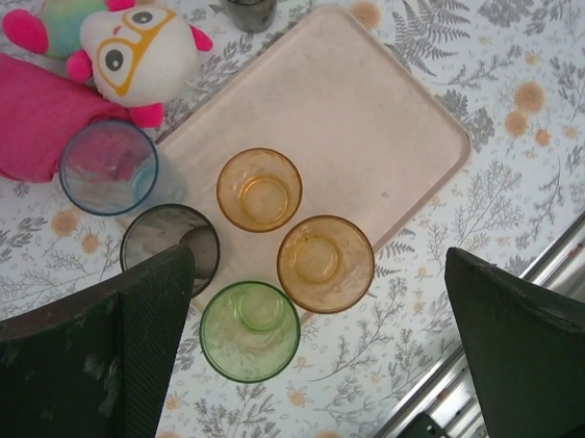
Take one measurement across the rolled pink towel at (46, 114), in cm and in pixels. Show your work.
True span ≈ 11.9 cm
Opposite edges: (23, 180), (60, 77)
Span in the image = √((60 − 23)² + (180 − 77)²) = 109 px
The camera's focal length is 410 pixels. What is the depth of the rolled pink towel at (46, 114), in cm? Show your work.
Distance = focal length × true span ÷ span in the image = 410 × 11.9 ÷ 109 = 44.8 cm
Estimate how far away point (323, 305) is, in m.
0.346
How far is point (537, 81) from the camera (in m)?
0.526
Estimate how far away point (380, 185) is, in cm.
49.6
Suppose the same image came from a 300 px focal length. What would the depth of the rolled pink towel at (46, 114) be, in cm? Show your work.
Distance = focal length × true span ÷ span in the image = 300 × 11.9 ÷ 109 = 32.8 cm
